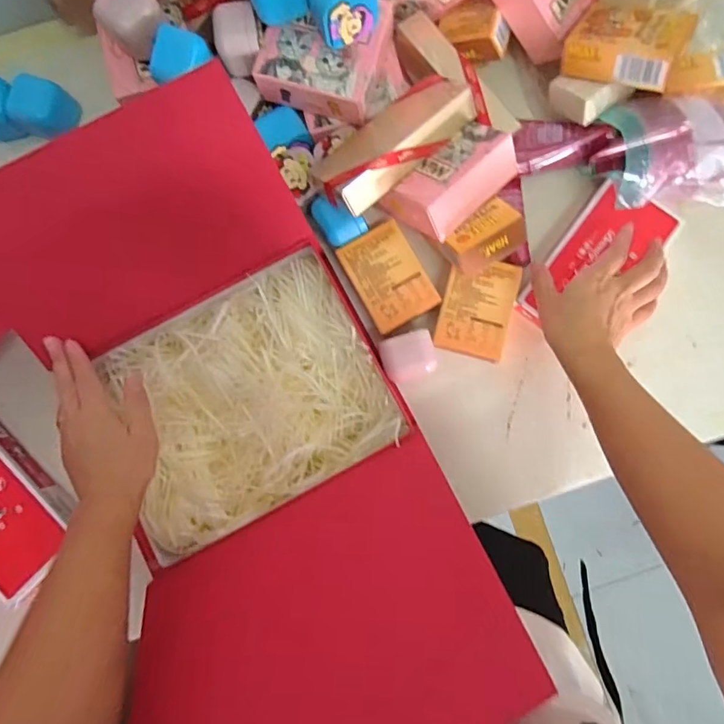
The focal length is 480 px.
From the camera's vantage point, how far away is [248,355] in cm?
47.5

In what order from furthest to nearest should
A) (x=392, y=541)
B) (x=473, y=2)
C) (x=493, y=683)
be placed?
(x=473, y=2) → (x=392, y=541) → (x=493, y=683)

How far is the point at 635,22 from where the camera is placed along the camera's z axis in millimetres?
416

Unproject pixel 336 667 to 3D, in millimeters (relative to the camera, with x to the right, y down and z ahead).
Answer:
(-16, 204, 345)

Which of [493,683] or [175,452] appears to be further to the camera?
[175,452]

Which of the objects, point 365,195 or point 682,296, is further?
point 682,296

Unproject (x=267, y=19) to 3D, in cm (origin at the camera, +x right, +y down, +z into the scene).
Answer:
(-8.8, -32.1, 43.1)

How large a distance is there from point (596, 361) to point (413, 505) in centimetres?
18.3

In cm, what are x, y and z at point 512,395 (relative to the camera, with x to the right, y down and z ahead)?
(16.1, 3.4, 50.9)

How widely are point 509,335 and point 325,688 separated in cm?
34.5

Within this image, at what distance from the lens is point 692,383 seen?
487 millimetres

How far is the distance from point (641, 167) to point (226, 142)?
0.379 meters

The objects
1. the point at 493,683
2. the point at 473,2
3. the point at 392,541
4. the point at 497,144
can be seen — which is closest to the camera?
the point at 493,683

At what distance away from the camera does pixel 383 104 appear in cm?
48.8

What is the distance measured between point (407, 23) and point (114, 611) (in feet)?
1.887

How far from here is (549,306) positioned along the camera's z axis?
16.20 inches

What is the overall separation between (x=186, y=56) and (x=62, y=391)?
1.088ft

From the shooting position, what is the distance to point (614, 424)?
355 mm

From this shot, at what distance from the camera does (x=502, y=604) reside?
312mm

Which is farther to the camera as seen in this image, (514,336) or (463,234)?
(514,336)

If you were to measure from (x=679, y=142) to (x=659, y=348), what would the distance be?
0.211 metres

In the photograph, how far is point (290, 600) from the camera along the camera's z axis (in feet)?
1.244

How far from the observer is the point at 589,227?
475mm
